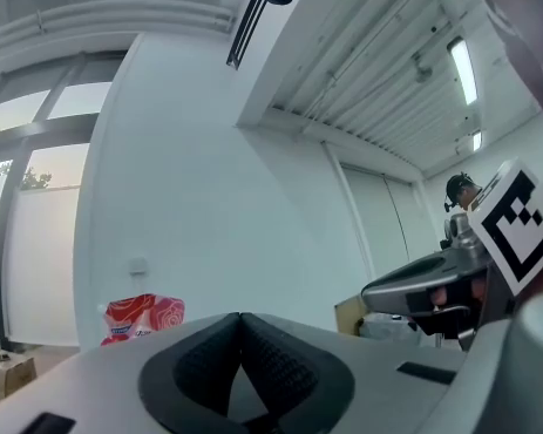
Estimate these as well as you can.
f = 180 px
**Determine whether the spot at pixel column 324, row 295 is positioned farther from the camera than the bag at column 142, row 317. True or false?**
True.

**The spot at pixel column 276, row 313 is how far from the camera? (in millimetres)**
Approximately 1173 millimetres.

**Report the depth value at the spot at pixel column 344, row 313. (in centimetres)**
Approximately 146.5 centimetres.

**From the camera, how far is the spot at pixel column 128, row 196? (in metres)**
Approximately 0.933 metres.

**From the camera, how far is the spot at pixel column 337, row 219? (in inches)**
Approximately 74.4 inches.

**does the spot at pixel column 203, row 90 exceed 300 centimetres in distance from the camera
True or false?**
False.

